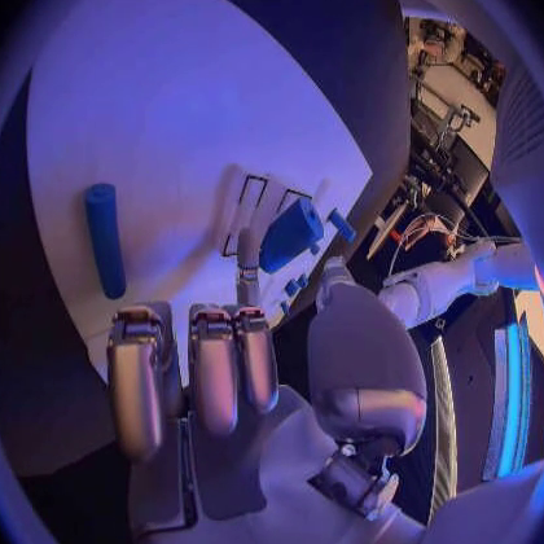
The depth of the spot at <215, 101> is 7.2 centimetres.
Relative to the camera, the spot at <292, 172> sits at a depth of 14.3 centimetres.
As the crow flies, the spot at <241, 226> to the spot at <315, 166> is 9.1 centimetres.
